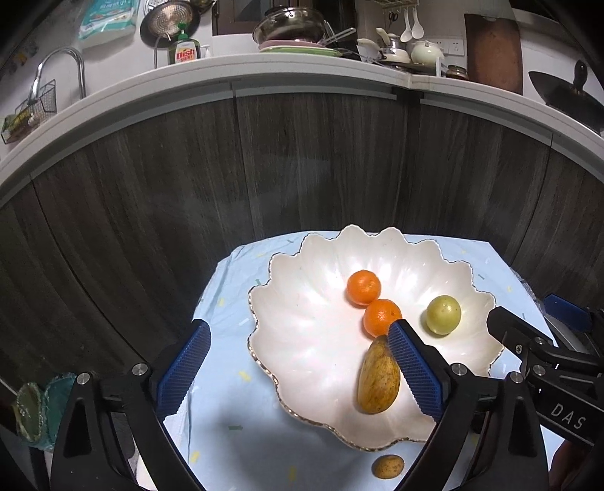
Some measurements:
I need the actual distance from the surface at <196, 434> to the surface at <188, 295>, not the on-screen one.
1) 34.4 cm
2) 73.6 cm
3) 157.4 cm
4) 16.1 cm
1
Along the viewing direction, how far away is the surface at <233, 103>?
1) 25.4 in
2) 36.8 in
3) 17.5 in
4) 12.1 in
4
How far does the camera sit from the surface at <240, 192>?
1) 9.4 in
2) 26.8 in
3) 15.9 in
3
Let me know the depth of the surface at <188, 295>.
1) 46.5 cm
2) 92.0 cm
1
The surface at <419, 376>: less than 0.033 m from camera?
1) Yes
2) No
2
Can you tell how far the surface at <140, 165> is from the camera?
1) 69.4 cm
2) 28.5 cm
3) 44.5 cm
2
